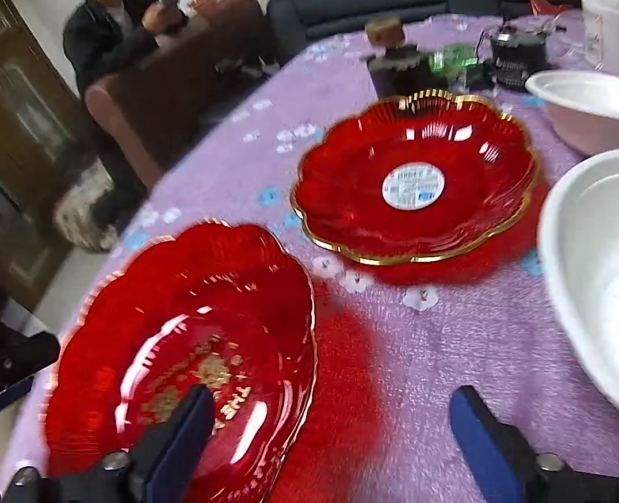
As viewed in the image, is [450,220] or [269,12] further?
[269,12]

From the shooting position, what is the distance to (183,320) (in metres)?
0.232

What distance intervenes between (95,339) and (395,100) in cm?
29.0

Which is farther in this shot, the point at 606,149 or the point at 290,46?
the point at 290,46

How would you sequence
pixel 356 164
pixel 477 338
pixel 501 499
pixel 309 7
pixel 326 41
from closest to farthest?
pixel 501 499
pixel 477 338
pixel 356 164
pixel 326 41
pixel 309 7

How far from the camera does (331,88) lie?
0.409 metres

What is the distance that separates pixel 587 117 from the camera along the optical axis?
0.504 ft

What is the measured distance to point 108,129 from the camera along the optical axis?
1159 millimetres

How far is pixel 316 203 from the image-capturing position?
0.236 metres

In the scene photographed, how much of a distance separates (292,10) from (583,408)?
1.653 metres

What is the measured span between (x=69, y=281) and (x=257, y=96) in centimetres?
250.1

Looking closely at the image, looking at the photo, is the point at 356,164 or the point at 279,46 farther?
the point at 279,46

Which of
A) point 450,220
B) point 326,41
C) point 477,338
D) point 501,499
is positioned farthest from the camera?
point 326,41

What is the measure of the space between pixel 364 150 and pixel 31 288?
313.9cm

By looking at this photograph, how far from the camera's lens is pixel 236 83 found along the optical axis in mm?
1380

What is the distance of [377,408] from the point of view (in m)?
0.150

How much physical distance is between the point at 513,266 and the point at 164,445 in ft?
0.588

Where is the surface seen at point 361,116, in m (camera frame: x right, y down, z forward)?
(0.040, -0.108, 0.265)

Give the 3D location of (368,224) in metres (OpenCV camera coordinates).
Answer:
(0.038, -0.018, 0.226)

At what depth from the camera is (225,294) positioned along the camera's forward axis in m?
0.222

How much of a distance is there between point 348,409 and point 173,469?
0.102 meters

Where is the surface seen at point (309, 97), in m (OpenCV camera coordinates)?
(-0.002, -0.192, 0.412)

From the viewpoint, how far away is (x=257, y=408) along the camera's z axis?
0.171 metres
